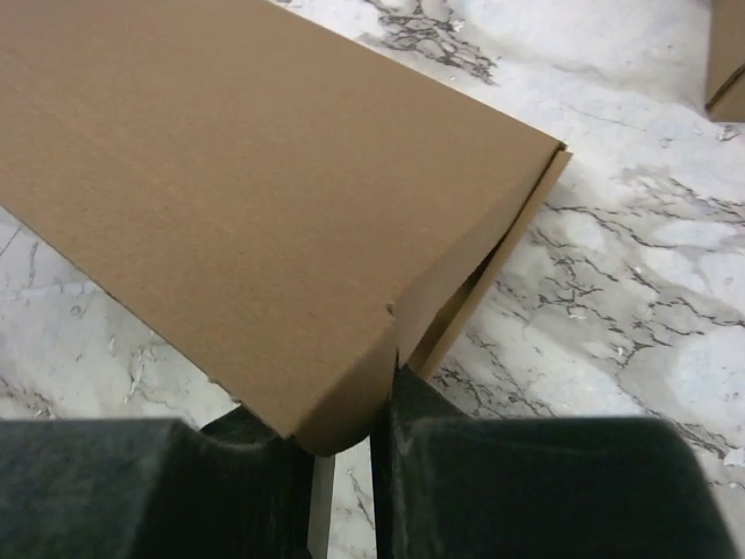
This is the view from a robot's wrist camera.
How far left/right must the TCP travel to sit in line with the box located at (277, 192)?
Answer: Left by 0.7 inches.
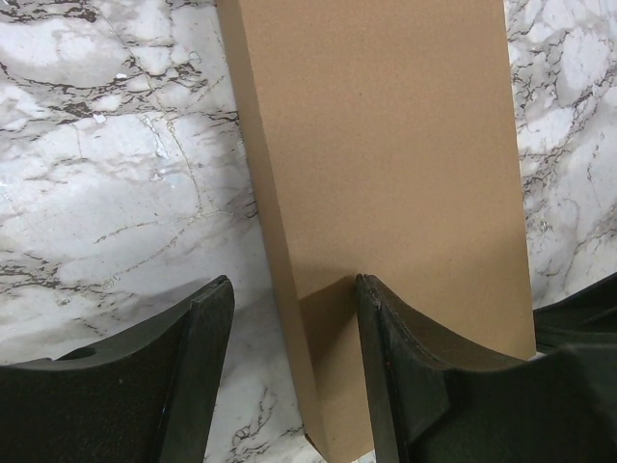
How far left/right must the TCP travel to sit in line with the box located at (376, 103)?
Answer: Right by 1.3 inches.
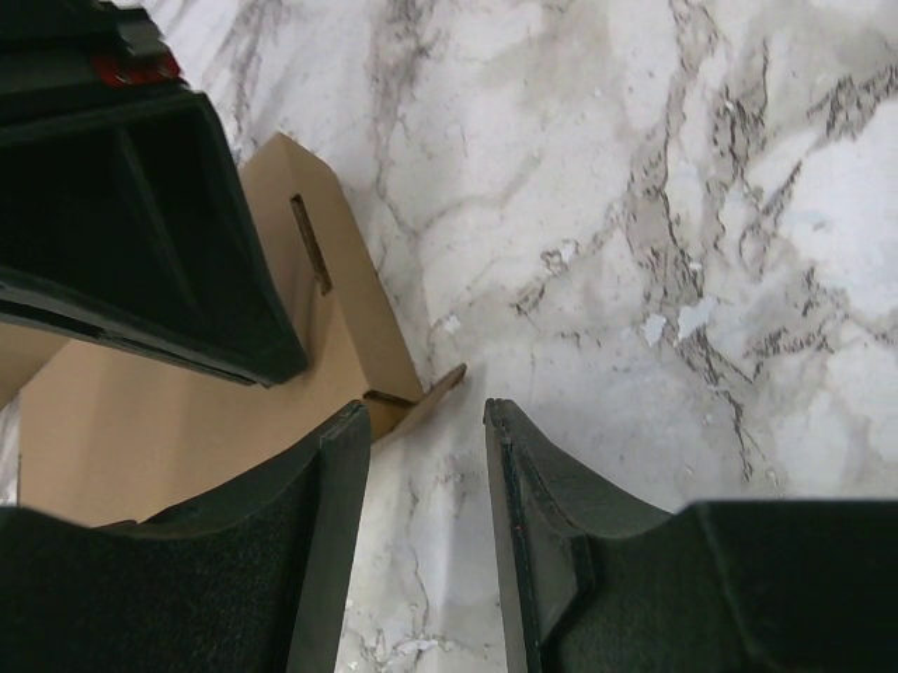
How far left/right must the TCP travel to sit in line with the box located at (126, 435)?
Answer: Left by 4.8 inches.
